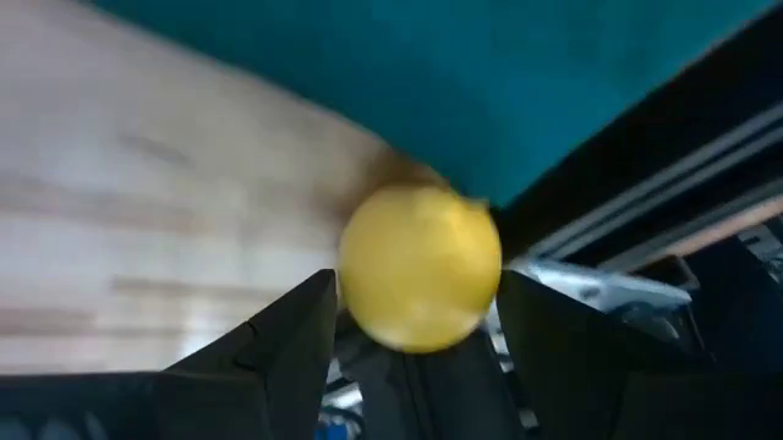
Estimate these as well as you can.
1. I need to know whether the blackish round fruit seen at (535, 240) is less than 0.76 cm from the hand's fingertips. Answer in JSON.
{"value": null}
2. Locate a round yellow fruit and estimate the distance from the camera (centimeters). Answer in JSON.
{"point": [419, 267], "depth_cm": 9.3}
